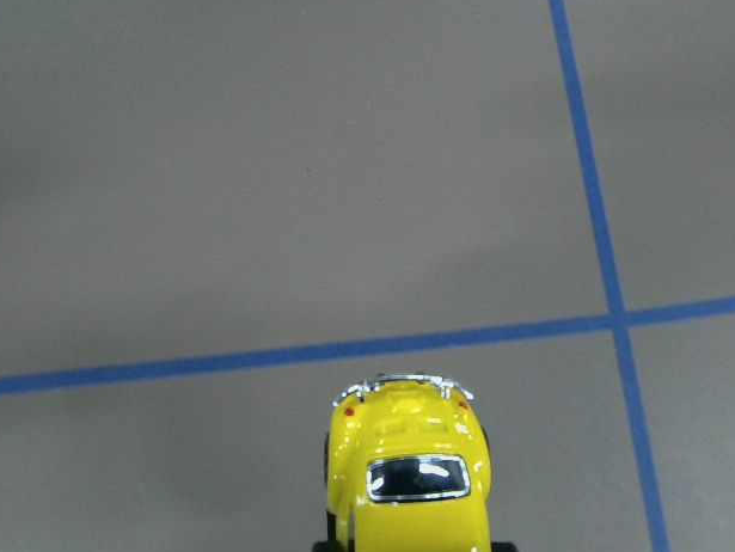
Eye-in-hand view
Q1. Relative to the camera, is the point at column 484, row 486 nearer than the point at column 705, row 245? Answer yes or no.
A1. Yes.

Q2. What's the as-the-crow-flies distance from the point at column 484, row 486 to the point at column 663, row 264? Use cm. Round it.
A2. 25

Q3. Find the depth of the point at column 158, row 23. Use cm. Round it.
A3. 36

Q4. So how far is the point at column 705, row 245 from the point at column 158, row 23? Use cm. Round it.
A4. 38

Q5. Now find how far the point at column 252, row 447 is from the point at column 657, row 388. Use cm. Round it.
A5. 24

Q6. depth from camera for the point at column 252, row 447
Use cm. Round it.
A6. 31

